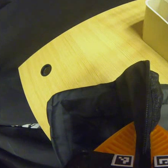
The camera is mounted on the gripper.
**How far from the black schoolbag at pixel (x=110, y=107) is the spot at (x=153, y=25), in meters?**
About 0.321 m, straight-line.

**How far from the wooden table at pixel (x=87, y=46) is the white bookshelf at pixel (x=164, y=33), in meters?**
About 0.316 m, straight-line.

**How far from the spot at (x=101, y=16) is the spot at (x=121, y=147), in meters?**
About 0.638 m, straight-line.

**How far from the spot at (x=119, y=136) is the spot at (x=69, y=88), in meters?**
About 0.371 m, straight-line.

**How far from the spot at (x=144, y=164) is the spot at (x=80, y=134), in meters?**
About 0.289 m, straight-line.

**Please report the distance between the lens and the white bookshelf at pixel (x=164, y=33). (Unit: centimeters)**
Somewhere near 27.0 cm.

